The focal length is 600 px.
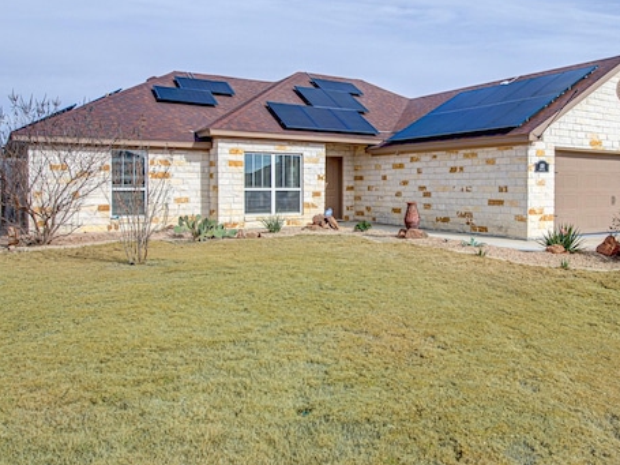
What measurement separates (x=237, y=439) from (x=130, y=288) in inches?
188

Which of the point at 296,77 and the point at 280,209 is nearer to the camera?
the point at 280,209

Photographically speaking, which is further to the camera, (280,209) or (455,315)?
(280,209)

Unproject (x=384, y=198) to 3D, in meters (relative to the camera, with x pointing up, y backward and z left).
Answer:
(1.10, -19.14, -2.43)

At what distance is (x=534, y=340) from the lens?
600cm

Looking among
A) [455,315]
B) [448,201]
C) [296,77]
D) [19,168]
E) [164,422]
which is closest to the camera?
[164,422]

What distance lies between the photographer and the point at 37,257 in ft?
38.1

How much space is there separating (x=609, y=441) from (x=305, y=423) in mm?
2038

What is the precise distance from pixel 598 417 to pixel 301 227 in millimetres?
13370

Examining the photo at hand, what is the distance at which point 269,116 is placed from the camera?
18.0m

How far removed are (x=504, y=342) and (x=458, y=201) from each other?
35.2 ft

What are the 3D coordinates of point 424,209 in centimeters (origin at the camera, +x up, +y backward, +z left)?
(68, -1740, -338)

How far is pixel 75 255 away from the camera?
11.8 meters

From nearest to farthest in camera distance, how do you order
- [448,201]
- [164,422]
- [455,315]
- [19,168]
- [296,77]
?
1. [164,422]
2. [455,315]
3. [19,168]
4. [448,201]
5. [296,77]

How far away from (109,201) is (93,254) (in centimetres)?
455

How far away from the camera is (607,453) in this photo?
368 cm

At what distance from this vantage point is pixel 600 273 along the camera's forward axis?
30.8 ft

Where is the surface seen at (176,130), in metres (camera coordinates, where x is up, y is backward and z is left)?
(2.85, -16.99, 3.72)

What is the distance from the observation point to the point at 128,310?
6898 millimetres

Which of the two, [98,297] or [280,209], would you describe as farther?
[280,209]

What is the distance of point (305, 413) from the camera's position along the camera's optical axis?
420cm

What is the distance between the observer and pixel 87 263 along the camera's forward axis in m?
10.7

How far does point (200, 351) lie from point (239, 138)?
11900 millimetres
